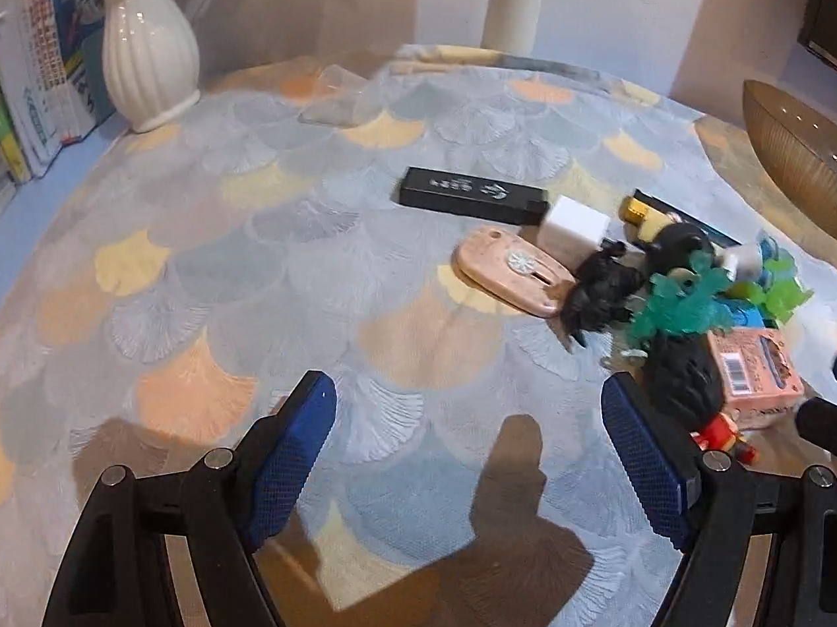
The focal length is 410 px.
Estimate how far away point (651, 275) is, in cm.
16.7
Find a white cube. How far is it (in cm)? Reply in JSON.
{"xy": [577, 225], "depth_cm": 18.1}
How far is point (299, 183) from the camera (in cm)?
21.2
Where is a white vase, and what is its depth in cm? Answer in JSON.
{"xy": [150, 53], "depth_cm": 21.1}
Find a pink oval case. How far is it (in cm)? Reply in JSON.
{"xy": [513, 271], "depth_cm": 17.8}
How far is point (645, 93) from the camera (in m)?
0.364
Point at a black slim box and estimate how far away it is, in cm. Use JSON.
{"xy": [473, 194], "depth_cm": 21.0}
